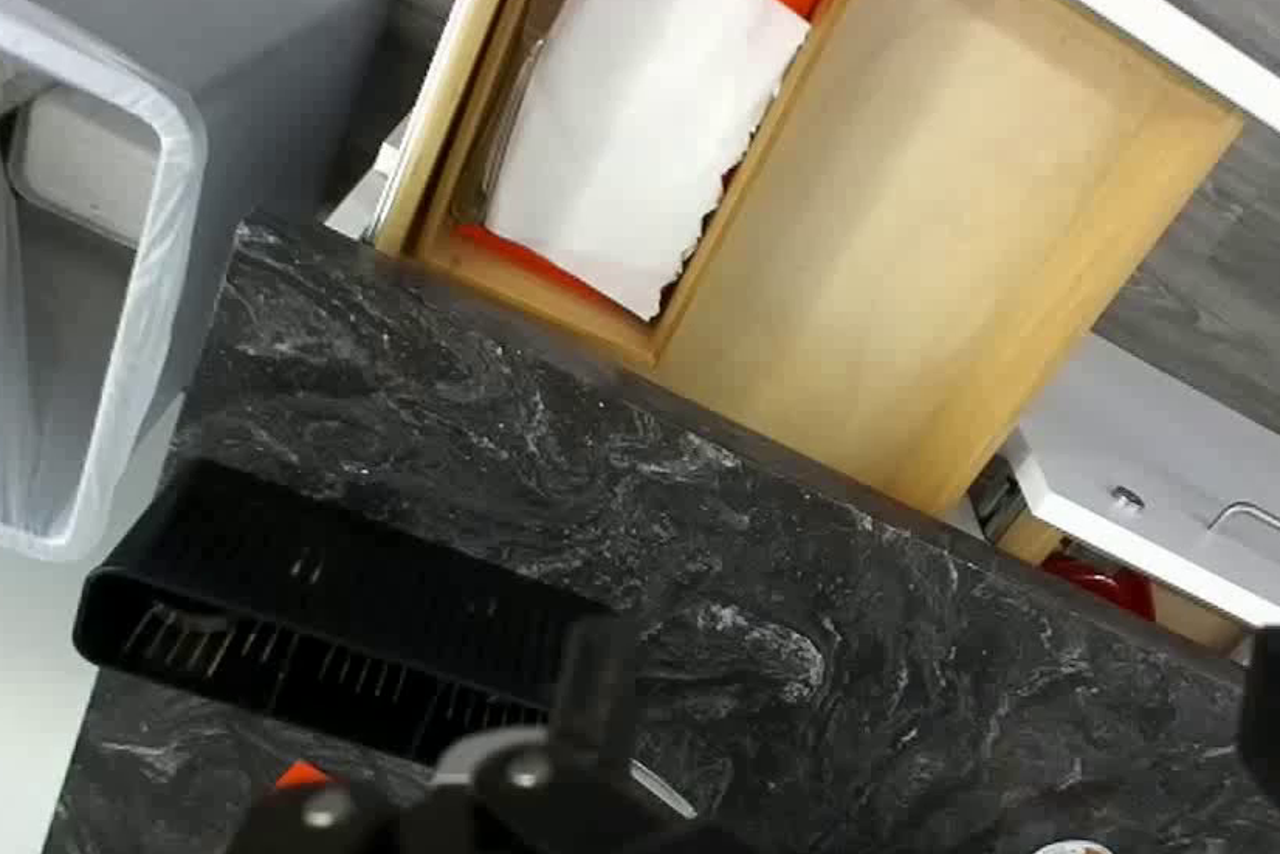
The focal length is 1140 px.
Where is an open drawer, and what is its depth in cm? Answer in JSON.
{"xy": [939, 191], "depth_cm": 68.9}
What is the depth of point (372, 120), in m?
1.265
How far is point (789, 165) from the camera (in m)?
0.673
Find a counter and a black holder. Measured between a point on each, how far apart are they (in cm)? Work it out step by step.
Counter: pixel (535, 408), depth ≈ 60.2 cm
Black holder: pixel (381, 577), depth ≈ 60.4 cm
Gap across the image ≈ 12.1 cm
Depth gap = 60.4 − 60.2 = 0.2 cm
Total distance = √(gap across the image² + depth gap²) = √(12.1² + 0.2²) = 12.1 cm
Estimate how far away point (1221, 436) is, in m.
1.446
